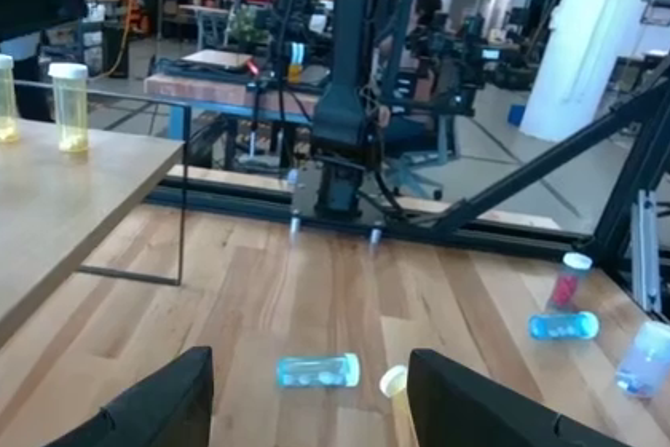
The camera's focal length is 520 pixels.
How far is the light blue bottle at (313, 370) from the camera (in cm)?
41.3
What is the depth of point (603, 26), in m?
3.890
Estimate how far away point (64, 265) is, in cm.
25.6
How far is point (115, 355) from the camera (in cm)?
42.1
